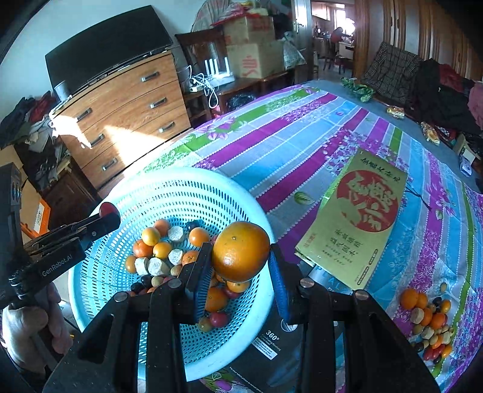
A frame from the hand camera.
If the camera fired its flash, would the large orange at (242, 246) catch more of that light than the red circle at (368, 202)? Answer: Yes.
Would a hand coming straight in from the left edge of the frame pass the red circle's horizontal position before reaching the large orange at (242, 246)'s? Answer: No.
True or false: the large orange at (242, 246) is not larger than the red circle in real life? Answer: True.
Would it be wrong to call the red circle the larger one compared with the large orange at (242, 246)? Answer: No.
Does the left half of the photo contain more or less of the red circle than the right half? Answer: Less.
